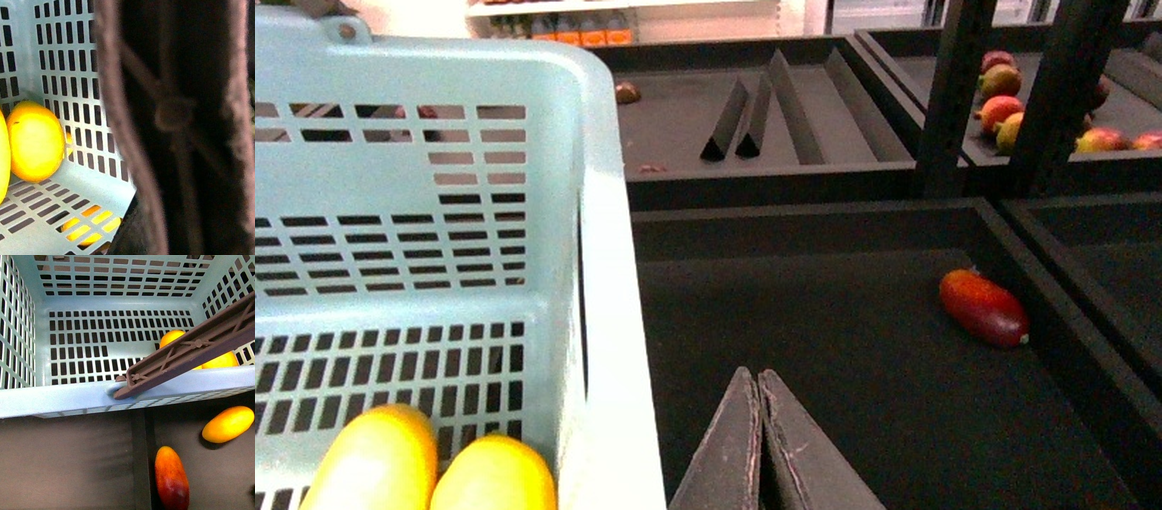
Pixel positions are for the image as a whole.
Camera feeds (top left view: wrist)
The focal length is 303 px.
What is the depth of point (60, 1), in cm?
29.1
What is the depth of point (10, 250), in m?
0.25
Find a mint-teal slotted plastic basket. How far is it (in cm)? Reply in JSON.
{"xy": [51, 240], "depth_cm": 25.7}
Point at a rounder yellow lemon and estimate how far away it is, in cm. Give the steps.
Location: (36, 141)
Edges: (32, 101), (41, 180)
Size in pixels = √((41 − 32)² + (180 − 101)²) = 80 px
Real size ≈ 8.3 cm
Depth = focal length × real size / size in pixels = 303 × 8.3 / 80 = 31.4 cm
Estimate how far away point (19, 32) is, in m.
0.33
